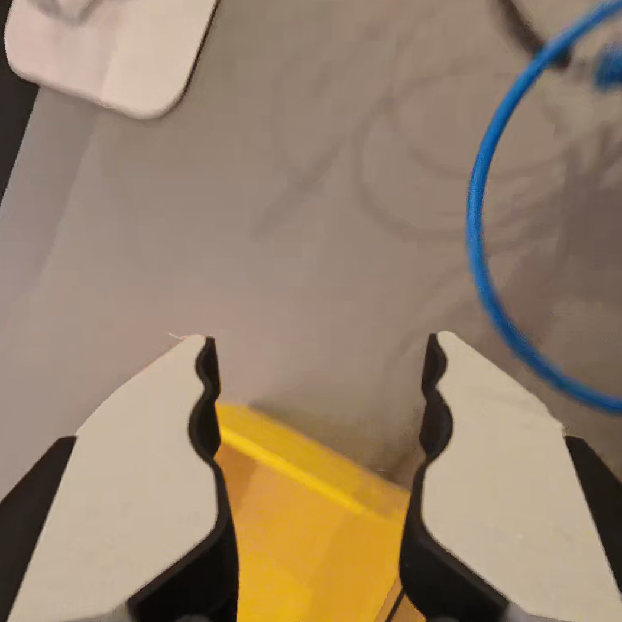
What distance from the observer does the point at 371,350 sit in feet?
0.93

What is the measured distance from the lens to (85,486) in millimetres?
77

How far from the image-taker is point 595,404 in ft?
0.79

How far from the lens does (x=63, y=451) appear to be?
0.09 meters

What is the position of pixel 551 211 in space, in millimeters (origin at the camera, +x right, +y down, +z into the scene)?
(130, -50, 264)

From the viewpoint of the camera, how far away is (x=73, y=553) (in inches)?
2.56

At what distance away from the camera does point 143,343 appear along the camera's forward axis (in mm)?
334

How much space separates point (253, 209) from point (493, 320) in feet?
0.54

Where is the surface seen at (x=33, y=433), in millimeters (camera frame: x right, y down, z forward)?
(-209, 96, 354)

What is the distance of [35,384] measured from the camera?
0.36 meters

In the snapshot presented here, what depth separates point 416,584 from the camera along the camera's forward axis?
6.8cm

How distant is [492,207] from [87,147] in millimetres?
286

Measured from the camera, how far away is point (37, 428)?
1.160 ft

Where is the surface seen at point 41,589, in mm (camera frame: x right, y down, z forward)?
(-36, 38, 60)
